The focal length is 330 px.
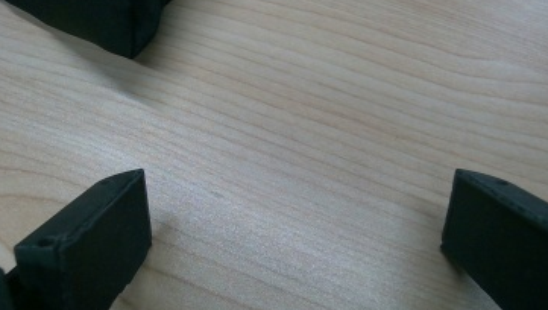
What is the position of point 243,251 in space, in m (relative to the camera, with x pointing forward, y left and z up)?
(0.111, 0.010, -0.033)

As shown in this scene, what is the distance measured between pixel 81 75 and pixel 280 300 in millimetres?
125

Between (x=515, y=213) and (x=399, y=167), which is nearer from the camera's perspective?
(x=515, y=213)

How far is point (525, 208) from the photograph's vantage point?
6.7 cm

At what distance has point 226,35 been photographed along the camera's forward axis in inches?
6.07

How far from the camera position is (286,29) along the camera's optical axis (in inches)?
6.16

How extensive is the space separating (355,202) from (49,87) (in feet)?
0.45

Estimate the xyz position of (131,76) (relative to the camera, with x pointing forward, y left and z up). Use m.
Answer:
(0.143, 0.062, 0.034)

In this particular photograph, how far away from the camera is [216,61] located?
0.484ft

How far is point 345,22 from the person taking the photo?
159 mm

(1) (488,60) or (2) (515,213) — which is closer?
(2) (515,213)

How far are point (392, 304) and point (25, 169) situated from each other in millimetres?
140

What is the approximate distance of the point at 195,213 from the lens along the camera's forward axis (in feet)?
0.38

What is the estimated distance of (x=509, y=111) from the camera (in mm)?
134

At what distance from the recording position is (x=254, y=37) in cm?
15.4

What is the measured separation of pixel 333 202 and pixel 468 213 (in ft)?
0.15

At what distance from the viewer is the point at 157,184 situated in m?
0.12

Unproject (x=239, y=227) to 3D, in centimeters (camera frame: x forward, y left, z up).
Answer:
(11.4, 1.2, -2.5)

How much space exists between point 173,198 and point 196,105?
0.04m

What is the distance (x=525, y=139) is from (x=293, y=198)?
0.306 feet

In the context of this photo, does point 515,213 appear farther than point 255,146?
No
